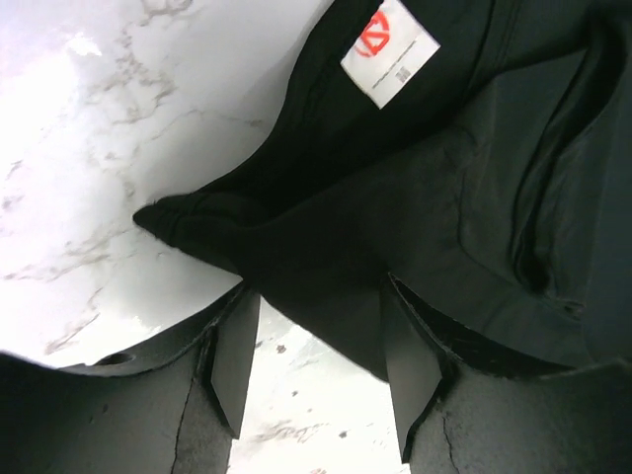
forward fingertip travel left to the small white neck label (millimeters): 61
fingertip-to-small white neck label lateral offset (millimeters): right: 28
